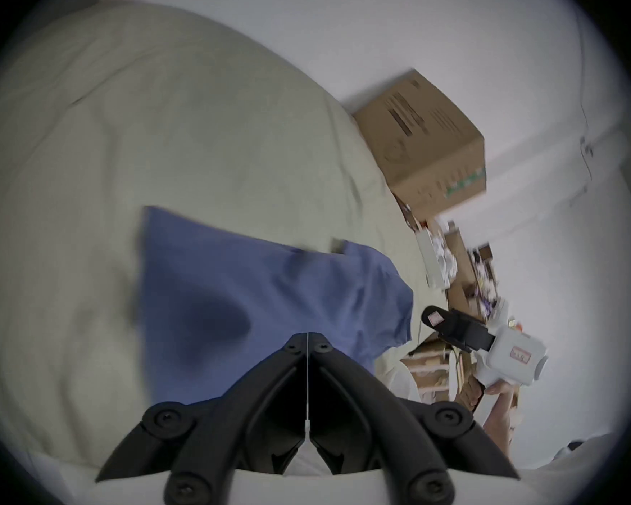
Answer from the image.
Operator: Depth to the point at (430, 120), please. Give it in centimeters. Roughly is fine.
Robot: 72 centimeters
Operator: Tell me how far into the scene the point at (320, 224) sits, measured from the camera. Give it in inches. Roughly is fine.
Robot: 12 inches
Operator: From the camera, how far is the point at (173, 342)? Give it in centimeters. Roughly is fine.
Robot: 11 centimeters
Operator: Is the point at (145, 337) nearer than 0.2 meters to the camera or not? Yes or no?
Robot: Yes
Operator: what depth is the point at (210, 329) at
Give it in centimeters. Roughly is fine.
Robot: 14 centimeters
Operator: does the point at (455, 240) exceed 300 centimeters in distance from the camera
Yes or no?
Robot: No
